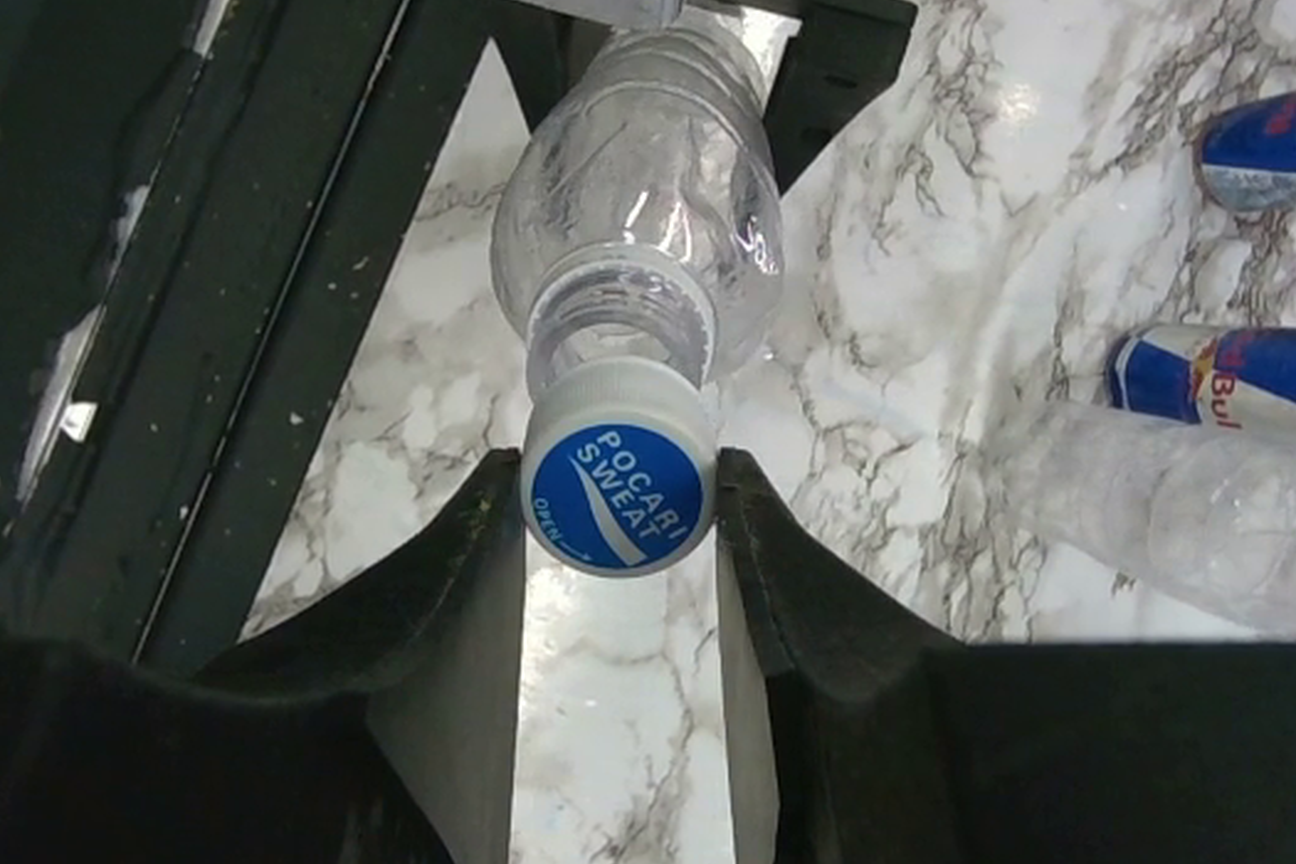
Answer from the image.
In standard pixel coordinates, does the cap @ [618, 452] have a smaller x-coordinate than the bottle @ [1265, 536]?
yes

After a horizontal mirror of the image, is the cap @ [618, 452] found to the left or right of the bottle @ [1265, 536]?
right

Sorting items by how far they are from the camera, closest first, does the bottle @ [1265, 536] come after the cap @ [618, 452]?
yes

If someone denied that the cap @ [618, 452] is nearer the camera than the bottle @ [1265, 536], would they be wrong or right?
wrong

